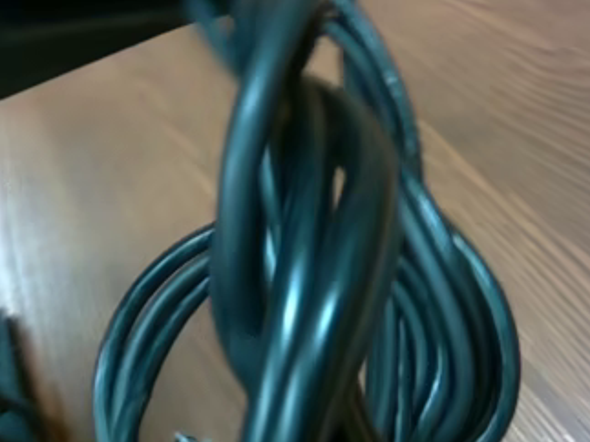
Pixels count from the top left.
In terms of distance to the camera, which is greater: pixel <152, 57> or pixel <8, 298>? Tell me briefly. It's pixel <152, 57>.
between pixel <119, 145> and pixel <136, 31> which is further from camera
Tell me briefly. It would be pixel <119, 145>.
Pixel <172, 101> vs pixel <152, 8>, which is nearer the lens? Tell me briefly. Pixel <152, 8>, I think.
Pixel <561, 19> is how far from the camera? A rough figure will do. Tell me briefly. Pixel <561, 19> sits about 0.50 m away.
